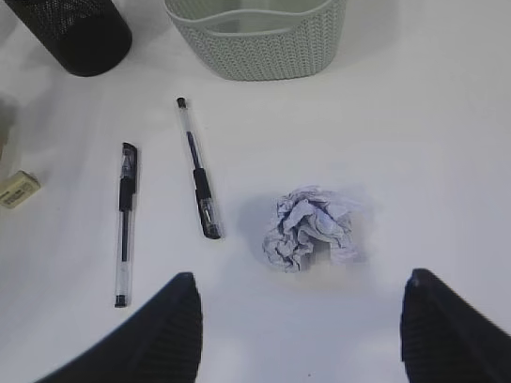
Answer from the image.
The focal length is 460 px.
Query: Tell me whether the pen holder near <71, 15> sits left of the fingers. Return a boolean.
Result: True
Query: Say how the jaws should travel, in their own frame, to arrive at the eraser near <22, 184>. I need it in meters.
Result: It's 0.238 meters left, 0.094 meters down and 0.282 meters forward in the gripper's frame.
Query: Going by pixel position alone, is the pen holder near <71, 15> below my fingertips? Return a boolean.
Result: False.
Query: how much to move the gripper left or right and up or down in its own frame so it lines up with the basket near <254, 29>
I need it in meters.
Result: Go 0.029 meters left and 0.036 meters up.
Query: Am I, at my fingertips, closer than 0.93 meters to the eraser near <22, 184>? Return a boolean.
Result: True
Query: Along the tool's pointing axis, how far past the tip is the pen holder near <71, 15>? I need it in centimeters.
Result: Approximately 34.8 centimeters.
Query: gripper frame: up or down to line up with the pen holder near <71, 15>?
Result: It's up in the gripper's frame.
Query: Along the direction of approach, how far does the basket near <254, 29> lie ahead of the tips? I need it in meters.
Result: Estimated 0.284 meters.
